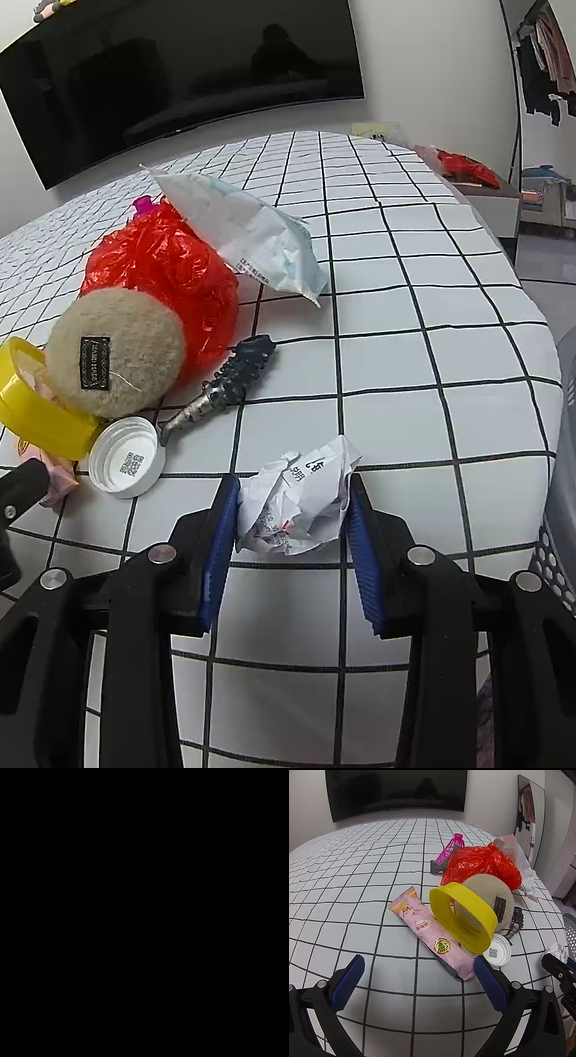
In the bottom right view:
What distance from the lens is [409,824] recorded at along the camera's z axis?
0.483 m

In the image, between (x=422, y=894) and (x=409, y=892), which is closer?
(x=409, y=892)

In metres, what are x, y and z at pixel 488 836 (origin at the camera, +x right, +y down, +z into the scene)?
(0.227, -0.302, 0.441)

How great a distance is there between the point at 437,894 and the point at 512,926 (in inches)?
4.52

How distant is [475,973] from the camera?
0.107m

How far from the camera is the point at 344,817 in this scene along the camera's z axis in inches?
37.37

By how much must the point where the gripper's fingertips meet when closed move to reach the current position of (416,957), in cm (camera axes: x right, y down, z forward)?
(-0.4, 0.7, 0.7)

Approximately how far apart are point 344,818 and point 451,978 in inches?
65.85

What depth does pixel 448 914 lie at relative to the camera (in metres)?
0.154

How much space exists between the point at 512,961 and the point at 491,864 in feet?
0.404

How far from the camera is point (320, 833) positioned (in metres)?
1.032

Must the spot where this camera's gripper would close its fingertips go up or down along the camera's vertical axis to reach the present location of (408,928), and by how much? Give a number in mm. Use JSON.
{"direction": "up", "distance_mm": 22}

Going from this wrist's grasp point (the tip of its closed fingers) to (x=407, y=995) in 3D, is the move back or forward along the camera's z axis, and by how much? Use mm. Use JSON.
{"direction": "back", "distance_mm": 19}

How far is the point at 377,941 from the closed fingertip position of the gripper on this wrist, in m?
0.052

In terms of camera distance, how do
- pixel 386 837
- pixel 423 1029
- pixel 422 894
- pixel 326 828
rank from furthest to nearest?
pixel 326 828, pixel 386 837, pixel 422 894, pixel 423 1029

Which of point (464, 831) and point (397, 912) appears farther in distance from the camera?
point (464, 831)

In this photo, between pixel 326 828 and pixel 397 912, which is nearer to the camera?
pixel 397 912

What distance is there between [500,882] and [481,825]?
148.8cm

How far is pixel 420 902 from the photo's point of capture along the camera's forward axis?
164mm

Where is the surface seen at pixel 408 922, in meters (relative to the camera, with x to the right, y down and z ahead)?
(-0.025, 0.009, 0.141)

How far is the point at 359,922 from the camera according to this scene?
0.157 metres

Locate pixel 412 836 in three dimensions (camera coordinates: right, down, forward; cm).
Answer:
(-5.7, -23.5, 36.2)

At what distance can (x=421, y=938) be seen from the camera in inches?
5.15

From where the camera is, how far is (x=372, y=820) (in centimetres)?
109.1

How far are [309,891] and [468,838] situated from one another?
464mm

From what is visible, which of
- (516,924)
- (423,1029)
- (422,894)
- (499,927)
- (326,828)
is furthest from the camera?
(326,828)

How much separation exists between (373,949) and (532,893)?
0.766ft
